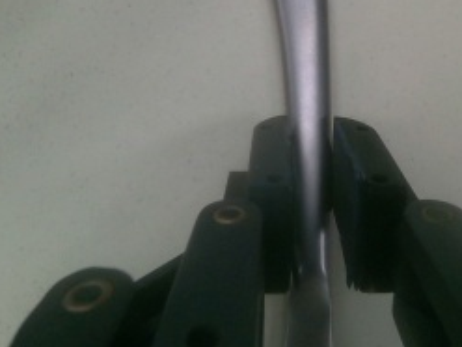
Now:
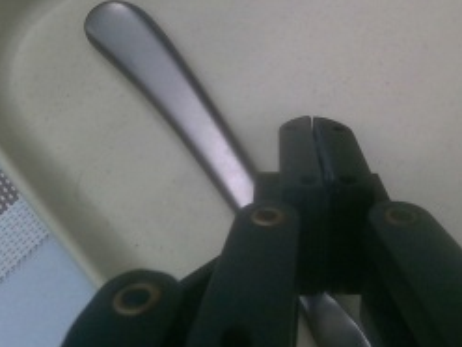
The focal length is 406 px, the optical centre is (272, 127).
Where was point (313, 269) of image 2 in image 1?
on the gripper
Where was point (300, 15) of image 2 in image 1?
[190, 72]
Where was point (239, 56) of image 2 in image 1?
[114, 112]
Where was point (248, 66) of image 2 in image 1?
[123, 124]
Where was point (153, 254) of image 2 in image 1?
out of view
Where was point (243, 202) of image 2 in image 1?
hidden
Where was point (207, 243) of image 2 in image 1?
hidden
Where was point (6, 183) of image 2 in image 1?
out of view
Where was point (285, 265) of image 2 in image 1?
on the gripper
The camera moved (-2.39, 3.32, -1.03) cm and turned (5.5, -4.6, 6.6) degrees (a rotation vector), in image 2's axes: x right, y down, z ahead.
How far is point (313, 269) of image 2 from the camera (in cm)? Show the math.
In image 1: it moves with the camera, so can't triangulate
Estimated depth: about 7.6 cm
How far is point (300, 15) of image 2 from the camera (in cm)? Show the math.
In image 1: (190, 72)
Lens distortion: small
With the camera's turn undone = (190, 72) rotated by (-5.5, 4.6, -6.6) degrees = (220, 119)
Parallax in y = 119 - 15 = 104 px
Pixels from centre = 119 - 127 = -8 px
Depth = (focal length * move down - pixels from centre * move ahead) / parallax = (406 * 3.32 - (-8) * (-1.03)) / 104 = (1347.92 - 8.24) / 104 = 1339.68 / 104 = 12.9 cm
